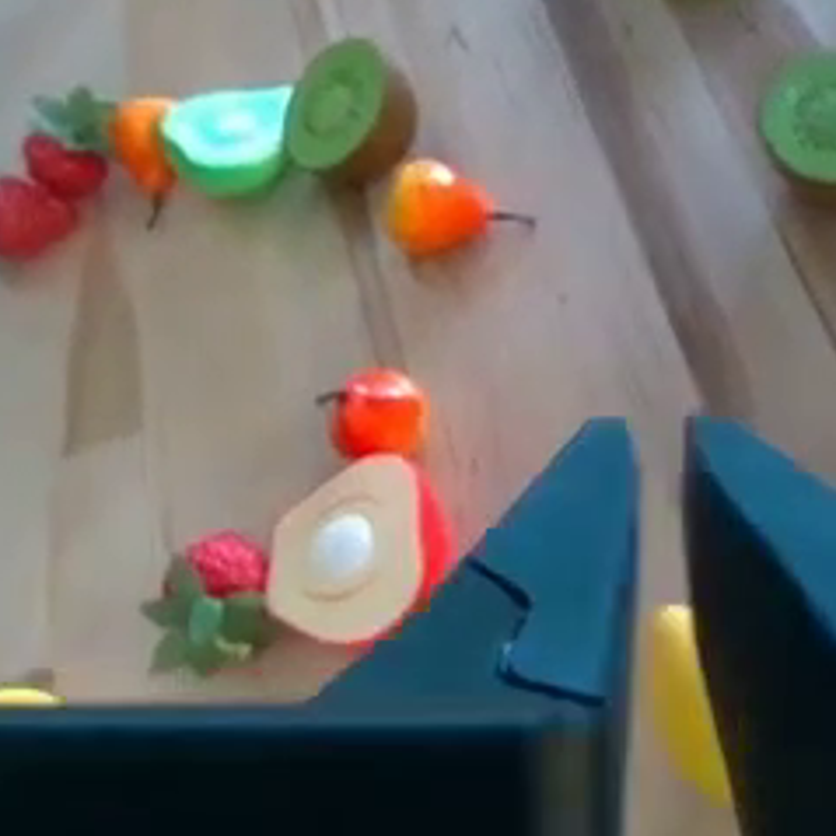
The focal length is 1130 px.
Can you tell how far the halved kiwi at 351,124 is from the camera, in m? 0.398 metres
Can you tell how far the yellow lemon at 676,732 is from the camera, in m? 0.300 metres
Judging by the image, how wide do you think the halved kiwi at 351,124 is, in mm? 49 millimetres
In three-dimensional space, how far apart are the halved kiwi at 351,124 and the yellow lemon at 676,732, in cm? 22.5 centimetres
